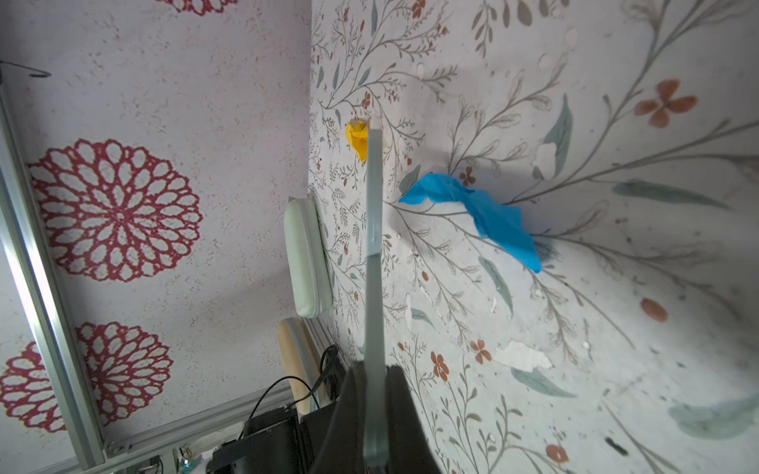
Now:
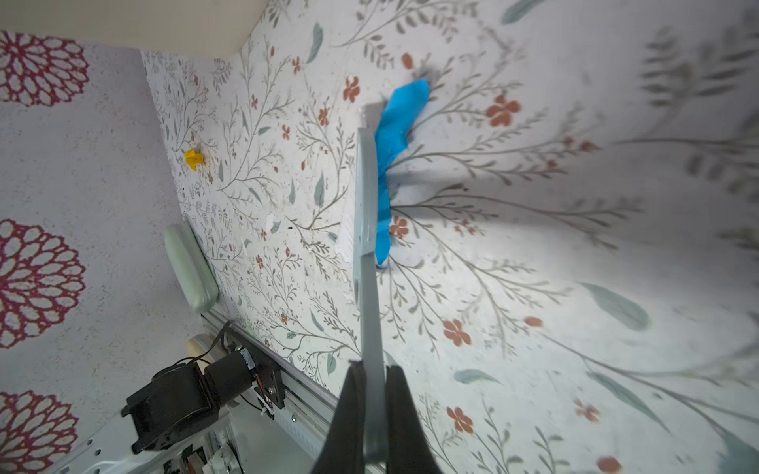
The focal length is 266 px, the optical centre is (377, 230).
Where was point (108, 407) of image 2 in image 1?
[199, 358]
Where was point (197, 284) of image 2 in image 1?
[311, 288]
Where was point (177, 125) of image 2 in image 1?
[341, 74]
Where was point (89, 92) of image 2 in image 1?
[243, 3]
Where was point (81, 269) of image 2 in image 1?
[198, 217]
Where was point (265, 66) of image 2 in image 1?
out of view
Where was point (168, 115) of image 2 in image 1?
[329, 55]
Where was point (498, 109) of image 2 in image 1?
out of view
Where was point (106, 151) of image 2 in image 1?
[246, 85]
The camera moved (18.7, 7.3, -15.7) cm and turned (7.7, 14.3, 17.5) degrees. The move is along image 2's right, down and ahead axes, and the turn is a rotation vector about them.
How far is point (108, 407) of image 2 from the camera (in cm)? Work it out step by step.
Same point in image 1: (199, 358)
Lens distortion: small, but non-square pixels can throw off triangulation
Depth by eye ≈ 55.6 cm
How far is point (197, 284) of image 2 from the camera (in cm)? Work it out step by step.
Same point in image 1: (311, 288)
Lens distortion: small
Without the rotation = (311, 288) rotated by (-7.7, -14.3, -17.5) degrees = (261, 365)
Disparity in y = 365 − 284 = 81 px
Pixels from centre = 365 − 230 = 135 px
Depth = (focal length × move down − pixels from centre × move ahead) ÷ disparity = (266 × 7.3 − 135 × (-15.7)) ÷ 81 = (1941.8 − (-2119.5)) ÷ 81 = 4061.3 ÷ 81 = 50.1 cm
